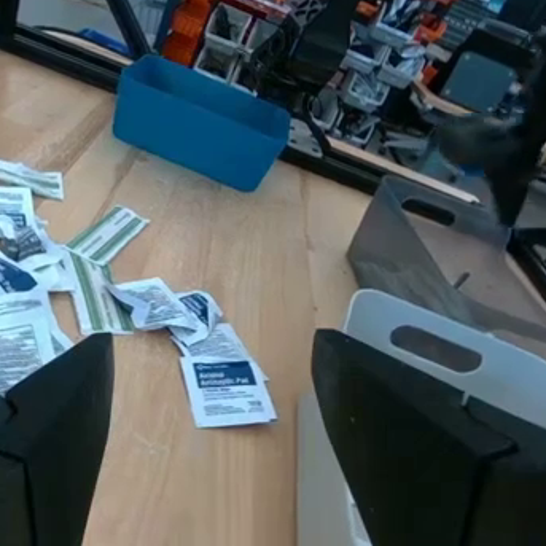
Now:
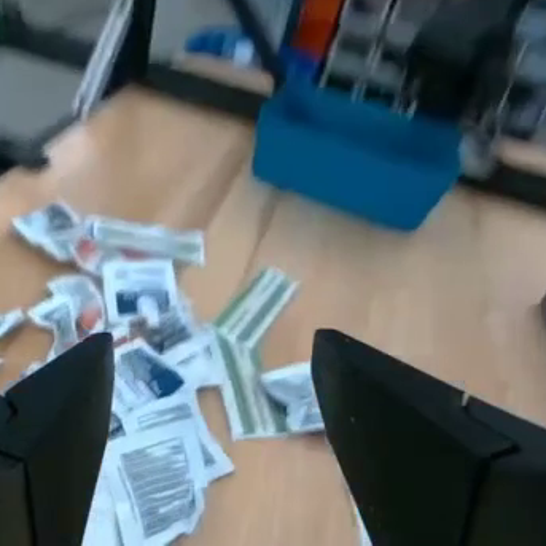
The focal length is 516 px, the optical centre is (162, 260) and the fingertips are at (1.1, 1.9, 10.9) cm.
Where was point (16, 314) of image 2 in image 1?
out of view
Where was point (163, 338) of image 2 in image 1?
[18, 249]
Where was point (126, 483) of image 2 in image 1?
out of view
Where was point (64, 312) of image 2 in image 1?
out of view
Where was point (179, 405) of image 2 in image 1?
[30, 300]
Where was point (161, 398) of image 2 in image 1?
[13, 293]
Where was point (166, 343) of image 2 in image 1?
[21, 253]
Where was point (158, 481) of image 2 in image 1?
[7, 358]
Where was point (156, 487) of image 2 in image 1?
[5, 363]
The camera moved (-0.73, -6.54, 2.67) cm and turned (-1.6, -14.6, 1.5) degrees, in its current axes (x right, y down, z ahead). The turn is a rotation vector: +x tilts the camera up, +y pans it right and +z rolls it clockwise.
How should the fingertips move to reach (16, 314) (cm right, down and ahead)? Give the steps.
Same point in image 1: out of view, so can't triangulate
Estimated depth ≈ 33.1 cm
Right of the camera = (x - centre x) * depth / focal length = (16 - 162) * 33.1 / 516 = -9.4 cm
Down from the camera = (y - centre y) * depth / focal length = (314 - 260) * 33.1 / 516 = 3.5 cm
Offset = (right, down, depth) - fingertips = (-9.4, 3.5, 33.1) - (1.1, 1.9, 10.9) = (-10.5, 1.6, 22.2) cm
If I closed now, would that point be between the fingertips? no
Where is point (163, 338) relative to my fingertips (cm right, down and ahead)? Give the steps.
Same point in image 1: (18, 249)
Lens distortion: small
With the camera's turn undone = (18, 249) rotated by (1.6, 14.6, -1.5) degrees = (153, 237)
Disparity in y = 237 - 338 = -101 px
Pixels from centre = 237 - 260 = -23 px
Depth = (focal length * move down - pixels from centre * move ahead) / disparity = (516 * (-6.54) - (-23) * 2.67) / (-101) = (-3374.64 - (-61.41)) / (-101) = -3313.23 / (-101) = 32.8 cm
Right of the camera = (x - centre x) * depth / focal length = (163 - 162) * 32.8 / 516 = 0.1 cm
Down from the camera = (y - centre y) * depth / focal length = (338 - 260) * 32.8 / 516 = 5.0 cm
Offset = (right, down, depth) - fingertips = (0.1, 5.0, 32.8) - (1.1, 1.9, 10.9) = (-1.0, 3.1, 21.9) cm
If I closed now, would that point be between the fingertips? no
